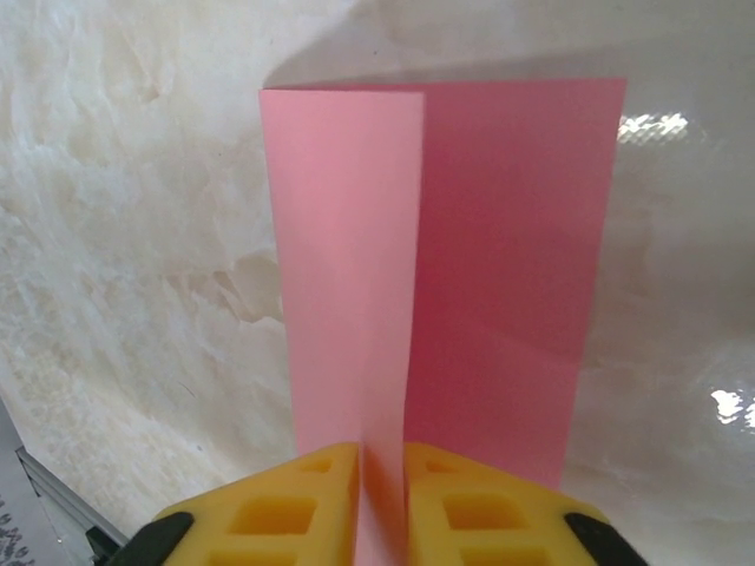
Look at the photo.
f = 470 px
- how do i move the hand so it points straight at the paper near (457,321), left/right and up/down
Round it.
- Right 2 centimetres, up 2 centimetres
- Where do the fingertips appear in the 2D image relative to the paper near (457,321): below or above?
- Below
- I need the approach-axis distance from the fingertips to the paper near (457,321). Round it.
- About 3 centimetres
